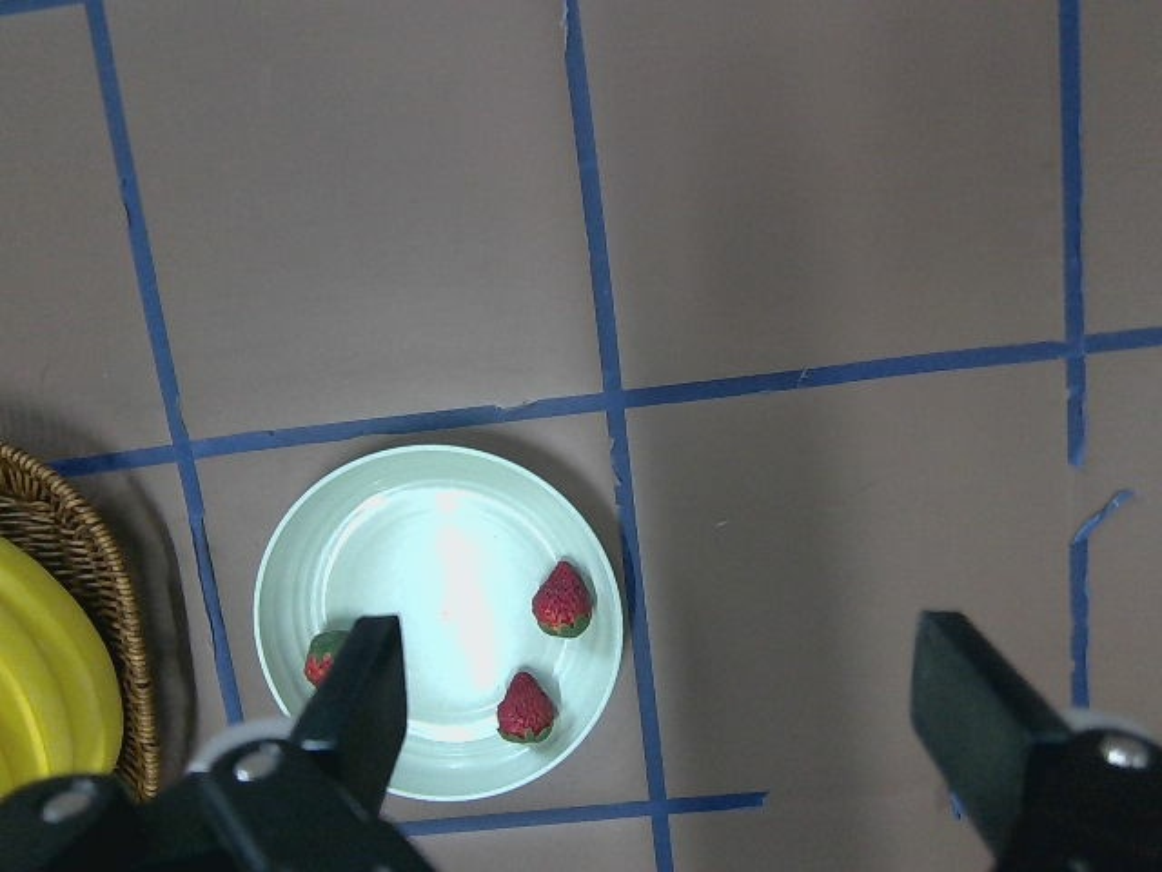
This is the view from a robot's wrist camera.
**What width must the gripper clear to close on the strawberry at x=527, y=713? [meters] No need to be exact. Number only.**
0.03

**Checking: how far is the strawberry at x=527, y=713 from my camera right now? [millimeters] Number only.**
455

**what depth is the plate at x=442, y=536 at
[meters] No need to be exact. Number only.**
0.46

